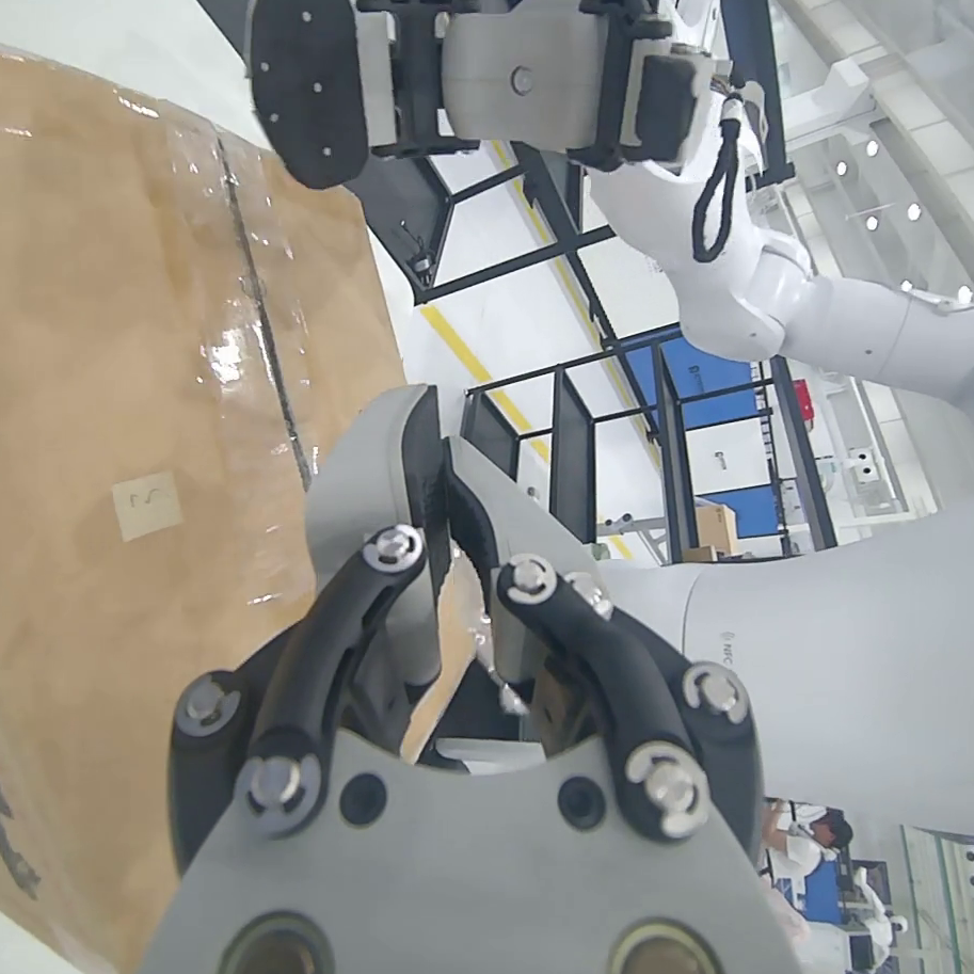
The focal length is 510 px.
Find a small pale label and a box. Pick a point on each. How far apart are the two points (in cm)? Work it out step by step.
Small pale label: at (147, 503), depth ≈ 16.0 cm
Box: at (100, 338), depth ≈ 15.4 cm
Difference in the image plane ≈ 5.3 cm
Depth difference = 16.0 − 15.4 = 0.6 cm
Total distance = √(difference in the image plane² + depth difference²) = √(5.3² + 0.6²) = 5.3 cm
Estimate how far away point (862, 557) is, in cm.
41.8
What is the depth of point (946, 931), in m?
3.171
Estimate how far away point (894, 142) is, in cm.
389.8
